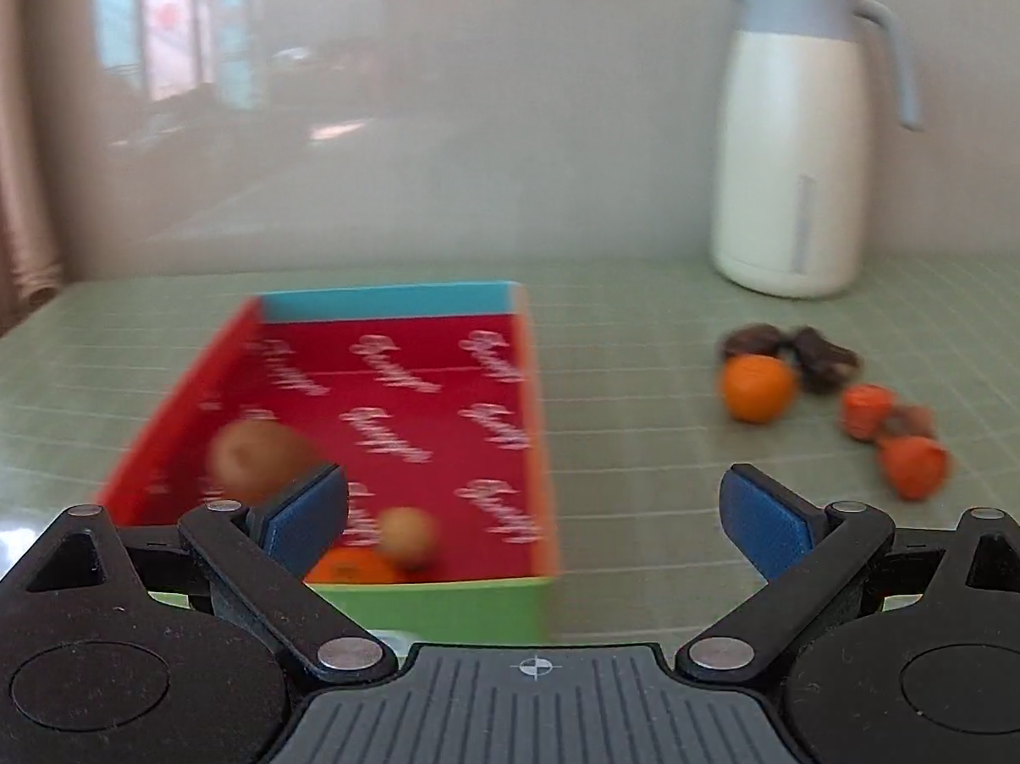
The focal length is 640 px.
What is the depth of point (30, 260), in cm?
54.0
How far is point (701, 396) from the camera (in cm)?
35.9
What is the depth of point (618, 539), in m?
0.256
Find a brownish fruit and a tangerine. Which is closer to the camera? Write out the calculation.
Brownish fruit: pixel (256, 458), depth ≈ 22.2 cm
Tangerine: pixel (755, 385), depth ≈ 31.5 cm
Depths: 22.2 < 31.5
Answer: brownish fruit
